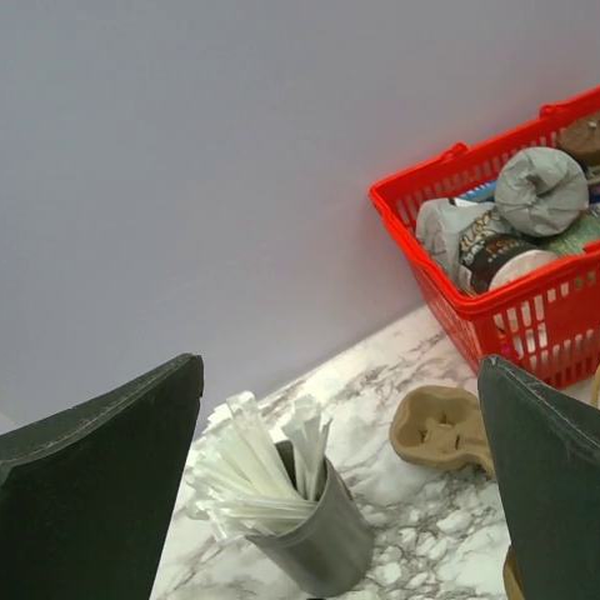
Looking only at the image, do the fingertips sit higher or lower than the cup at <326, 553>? higher
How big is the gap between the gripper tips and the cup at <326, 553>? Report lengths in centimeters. 41.5 cm
